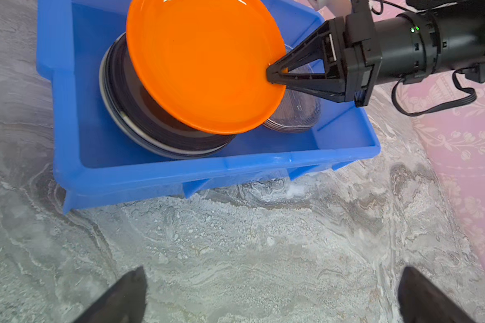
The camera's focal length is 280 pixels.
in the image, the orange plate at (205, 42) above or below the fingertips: above
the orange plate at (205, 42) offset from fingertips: left by 0.06 metres, up by 0.03 metres, forward by 0.21 metres
